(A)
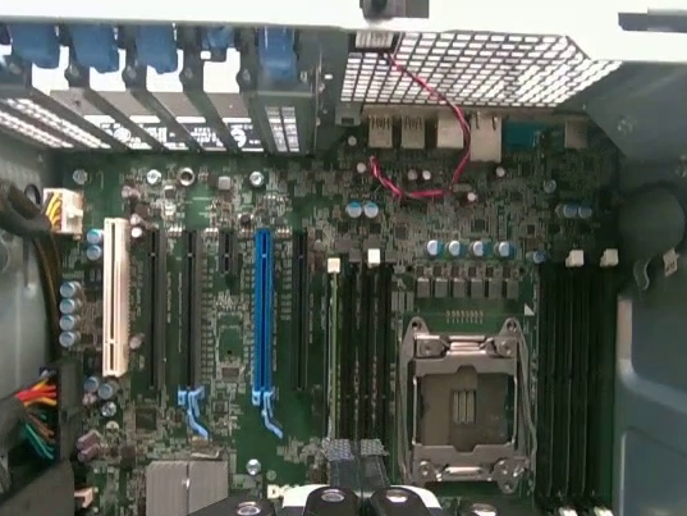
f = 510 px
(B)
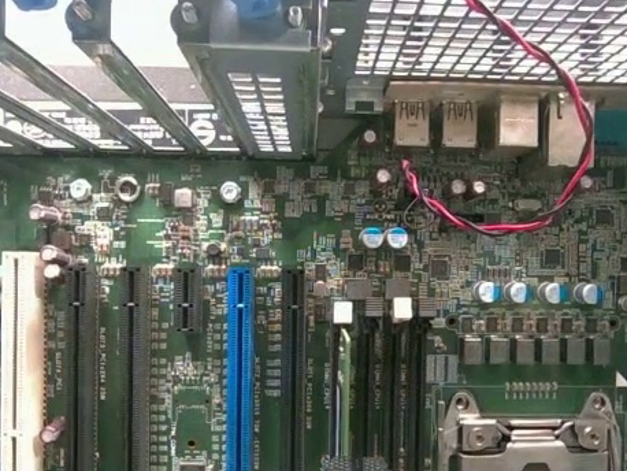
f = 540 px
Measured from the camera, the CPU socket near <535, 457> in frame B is 204 mm away.
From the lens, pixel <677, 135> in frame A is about 219 mm away.
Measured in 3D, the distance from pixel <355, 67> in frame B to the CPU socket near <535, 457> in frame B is 162 mm.
